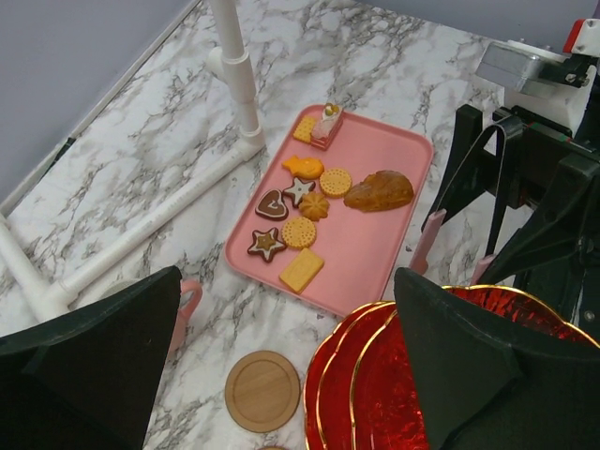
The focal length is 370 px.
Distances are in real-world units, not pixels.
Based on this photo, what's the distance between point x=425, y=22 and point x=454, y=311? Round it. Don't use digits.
seventy-five centimetres
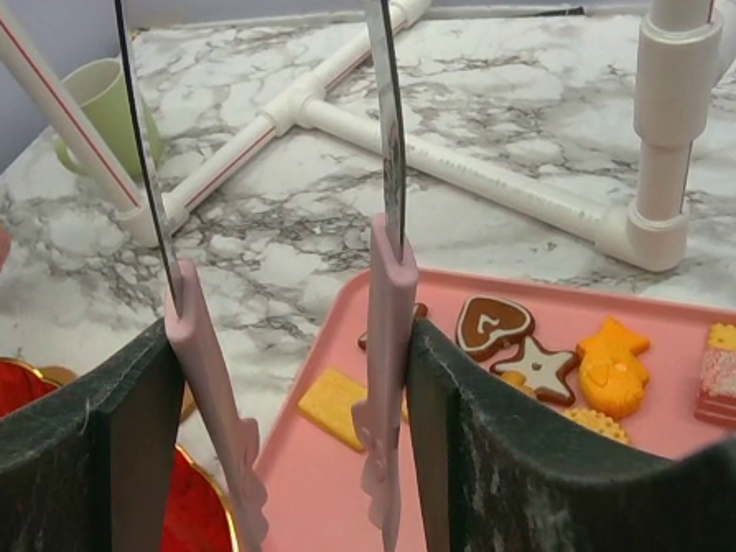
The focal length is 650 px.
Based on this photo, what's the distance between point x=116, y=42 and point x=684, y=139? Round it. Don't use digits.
eighty-four centimetres
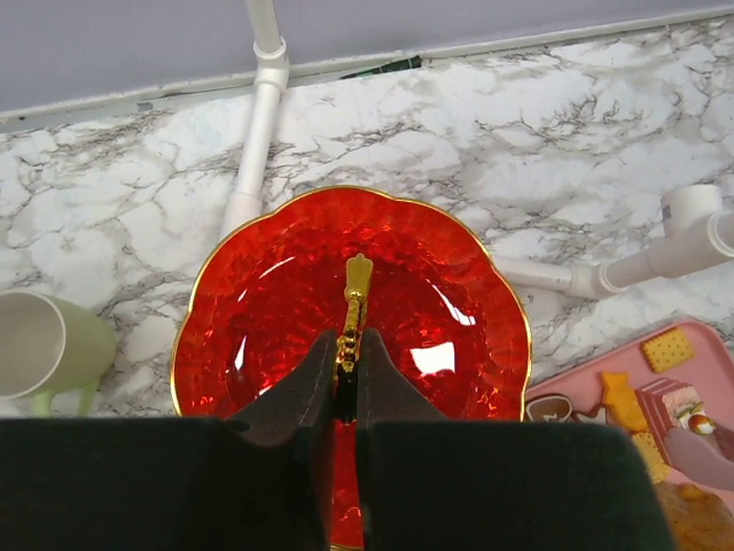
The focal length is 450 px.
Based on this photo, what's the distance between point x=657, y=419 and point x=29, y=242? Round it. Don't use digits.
fifty-nine centimetres
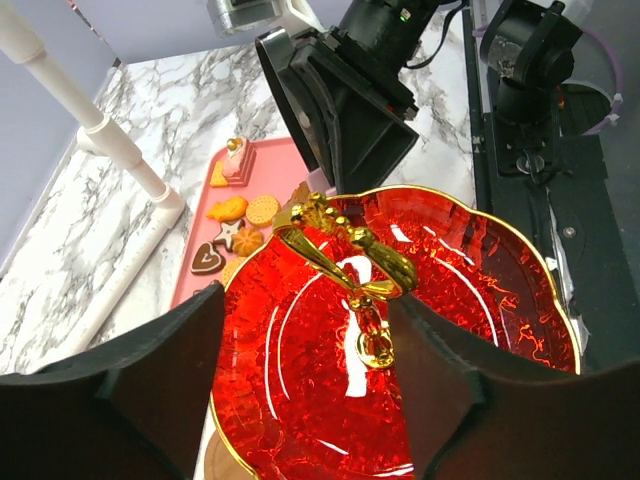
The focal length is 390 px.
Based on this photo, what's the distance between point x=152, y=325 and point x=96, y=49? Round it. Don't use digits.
ninety-six centimetres
